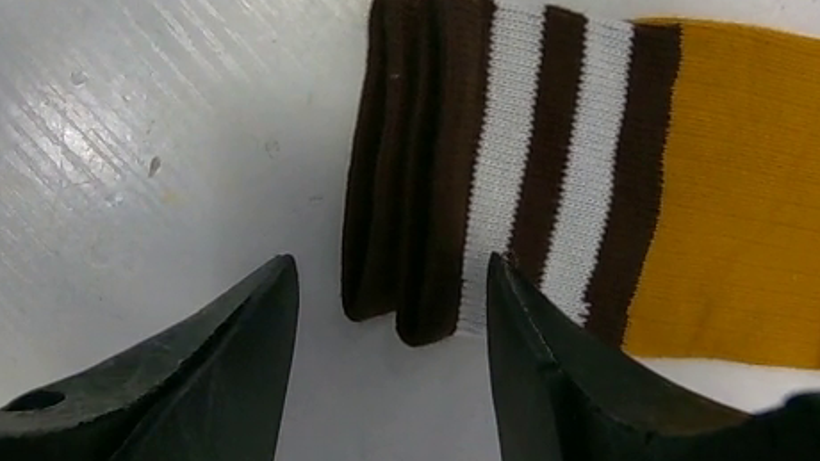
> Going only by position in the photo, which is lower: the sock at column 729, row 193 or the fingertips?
the fingertips
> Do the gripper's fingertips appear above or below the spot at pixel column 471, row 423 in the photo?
above
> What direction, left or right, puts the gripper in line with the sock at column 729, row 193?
right
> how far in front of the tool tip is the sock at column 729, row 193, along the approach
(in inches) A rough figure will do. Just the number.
1
